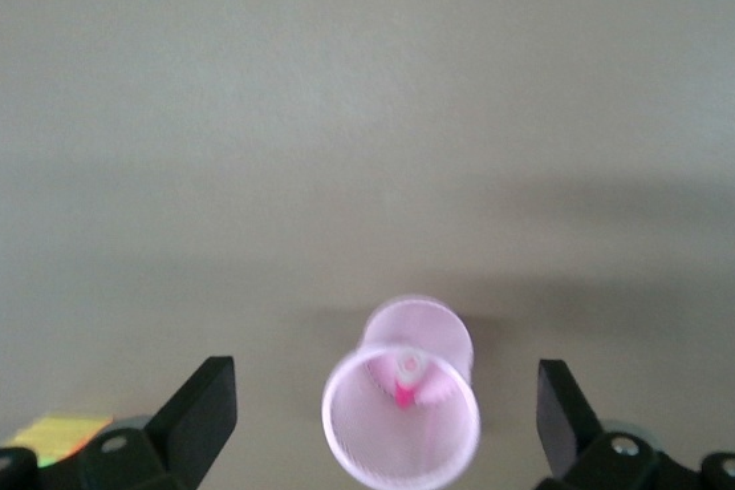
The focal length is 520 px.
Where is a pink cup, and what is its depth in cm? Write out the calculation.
Position in the image: (402, 430)
Edge pixels: (323, 405), (472, 390)
Size in pixels = √((472 - 323)² + (405 - 390)²) = 150 px
Actual size ≈ 9.3 cm
Distance = focal length · actual size / size in pixels = 520 · 9.3 / 150 = 32.2 cm
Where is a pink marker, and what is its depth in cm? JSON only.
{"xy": [405, 383], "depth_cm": 38.2}
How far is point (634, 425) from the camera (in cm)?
38.1
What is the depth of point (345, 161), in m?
0.381
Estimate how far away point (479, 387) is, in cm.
39.0
